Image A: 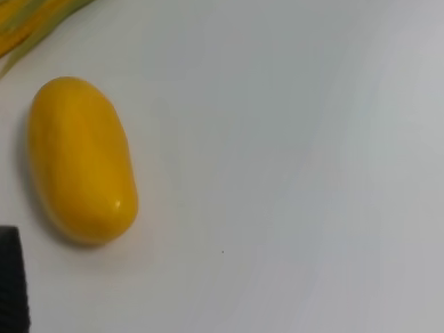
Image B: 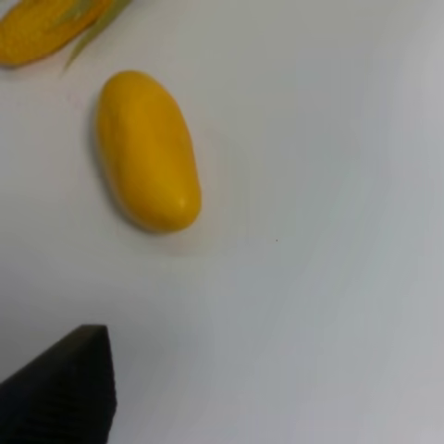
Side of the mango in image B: left.
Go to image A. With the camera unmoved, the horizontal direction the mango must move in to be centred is right.
